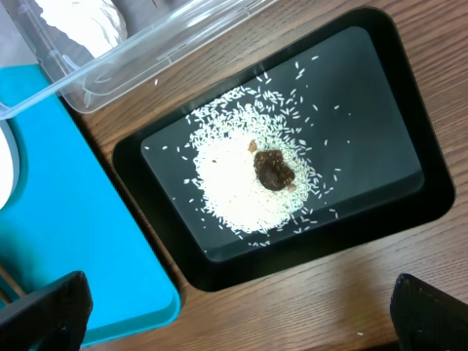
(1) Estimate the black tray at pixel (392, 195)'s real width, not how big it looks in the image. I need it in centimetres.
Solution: 19.8 centimetres
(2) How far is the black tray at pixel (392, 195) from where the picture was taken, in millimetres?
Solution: 308 millimetres
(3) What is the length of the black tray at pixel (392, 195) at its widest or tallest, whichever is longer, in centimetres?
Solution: 28.5 centimetres
